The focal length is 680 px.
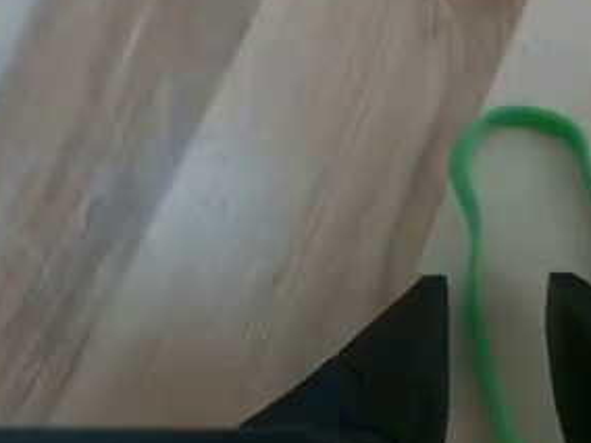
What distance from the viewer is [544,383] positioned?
0.109 m

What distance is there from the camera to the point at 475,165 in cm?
11.4

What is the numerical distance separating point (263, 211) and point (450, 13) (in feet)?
0.159

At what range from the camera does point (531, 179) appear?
0.370 feet

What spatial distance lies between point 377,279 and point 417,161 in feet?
0.071

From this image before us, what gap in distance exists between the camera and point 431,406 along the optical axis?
3.09 inches

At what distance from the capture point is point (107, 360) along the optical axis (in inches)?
4.66

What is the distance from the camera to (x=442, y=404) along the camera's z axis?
0.293 feet

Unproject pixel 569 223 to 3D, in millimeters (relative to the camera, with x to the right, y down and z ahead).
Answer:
(47, 1, 111)

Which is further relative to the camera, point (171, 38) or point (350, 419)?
point (171, 38)

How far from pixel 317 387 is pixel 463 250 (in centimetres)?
5.2

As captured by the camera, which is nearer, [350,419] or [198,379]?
[350,419]

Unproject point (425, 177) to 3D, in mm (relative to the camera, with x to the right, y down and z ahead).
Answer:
(23, -8, 115)

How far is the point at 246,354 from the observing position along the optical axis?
116mm

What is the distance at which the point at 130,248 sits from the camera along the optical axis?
4.72 inches

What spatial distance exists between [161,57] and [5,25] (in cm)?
2.7

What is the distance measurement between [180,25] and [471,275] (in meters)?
0.067

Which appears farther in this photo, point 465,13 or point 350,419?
point 465,13

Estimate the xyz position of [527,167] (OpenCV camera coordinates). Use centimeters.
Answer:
(4.1, -0.9, 11.3)

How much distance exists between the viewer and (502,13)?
0.382ft

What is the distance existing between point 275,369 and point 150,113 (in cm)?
4.8
